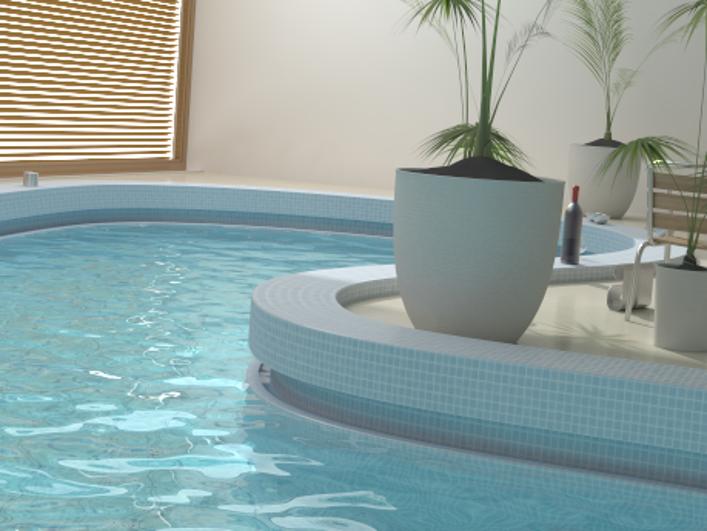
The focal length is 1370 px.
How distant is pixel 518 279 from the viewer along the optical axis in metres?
5.14

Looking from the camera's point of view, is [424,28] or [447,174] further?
[424,28]

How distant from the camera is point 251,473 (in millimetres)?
4202

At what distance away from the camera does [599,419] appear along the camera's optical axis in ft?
14.6

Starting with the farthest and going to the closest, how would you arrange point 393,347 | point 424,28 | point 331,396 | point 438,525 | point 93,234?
point 424,28 > point 93,234 > point 331,396 > point 393,347 > point 438,525

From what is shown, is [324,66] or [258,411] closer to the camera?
[258,411]

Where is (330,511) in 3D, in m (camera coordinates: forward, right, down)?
(3.88, -0.07, 0.69)

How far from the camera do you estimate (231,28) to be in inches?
586

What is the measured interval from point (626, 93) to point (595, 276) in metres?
6.10

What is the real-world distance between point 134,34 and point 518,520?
1126 centimetres

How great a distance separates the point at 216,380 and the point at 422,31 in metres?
9.13

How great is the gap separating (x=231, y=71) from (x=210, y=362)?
31.0 feet

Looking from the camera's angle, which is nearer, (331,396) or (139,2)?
(331,396)

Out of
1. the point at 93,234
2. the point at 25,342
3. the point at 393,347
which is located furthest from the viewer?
the point at 93,234

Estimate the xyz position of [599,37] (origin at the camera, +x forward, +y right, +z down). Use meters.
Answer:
(12.53, 2.25, -2.08)

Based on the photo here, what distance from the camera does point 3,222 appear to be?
998 centimetres

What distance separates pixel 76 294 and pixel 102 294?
5.9 inches

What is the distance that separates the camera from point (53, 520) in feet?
11.8

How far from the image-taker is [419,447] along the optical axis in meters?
4.68

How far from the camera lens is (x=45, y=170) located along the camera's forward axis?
41.8 ft

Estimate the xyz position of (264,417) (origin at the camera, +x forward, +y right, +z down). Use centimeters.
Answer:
(493, -32, 55)

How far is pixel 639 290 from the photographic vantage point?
6.59 meters

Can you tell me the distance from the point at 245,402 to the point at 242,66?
33.2ft
